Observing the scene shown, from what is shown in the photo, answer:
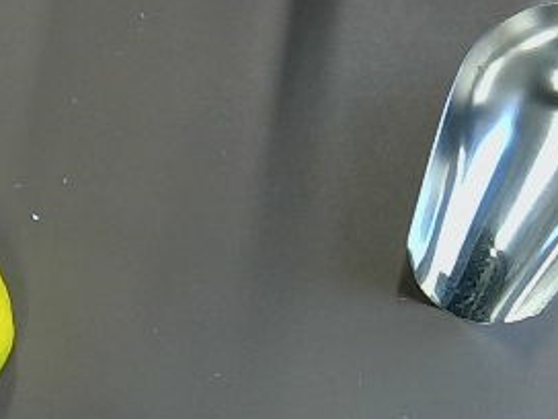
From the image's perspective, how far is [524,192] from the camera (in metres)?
0.449

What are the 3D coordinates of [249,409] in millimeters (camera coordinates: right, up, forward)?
(-14, -93, 437)

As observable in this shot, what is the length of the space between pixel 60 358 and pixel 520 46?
260 millimetres

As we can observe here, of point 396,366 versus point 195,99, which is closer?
point 396,366

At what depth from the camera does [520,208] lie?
0.446m

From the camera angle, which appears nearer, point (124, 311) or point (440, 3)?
point (124, 311)

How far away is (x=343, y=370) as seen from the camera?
1.453 feet

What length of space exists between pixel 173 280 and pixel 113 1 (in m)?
0.154

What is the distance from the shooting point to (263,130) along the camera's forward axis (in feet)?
1.581

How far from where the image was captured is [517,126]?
459mm

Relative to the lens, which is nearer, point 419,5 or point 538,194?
point 538,194

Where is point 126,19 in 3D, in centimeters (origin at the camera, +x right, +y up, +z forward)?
(-7.9, 9.8, 50.2)

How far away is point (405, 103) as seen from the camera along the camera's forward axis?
0.486 m

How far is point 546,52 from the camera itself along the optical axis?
457 millimetres

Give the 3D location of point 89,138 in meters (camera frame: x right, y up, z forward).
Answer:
(-0.096, 0.035, 0.481)

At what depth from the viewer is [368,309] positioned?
0.452 meters

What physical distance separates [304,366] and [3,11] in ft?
0.799

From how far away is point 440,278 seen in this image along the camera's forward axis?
0.443m

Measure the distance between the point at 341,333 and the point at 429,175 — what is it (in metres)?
0.084

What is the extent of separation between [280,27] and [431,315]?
6.57 inches
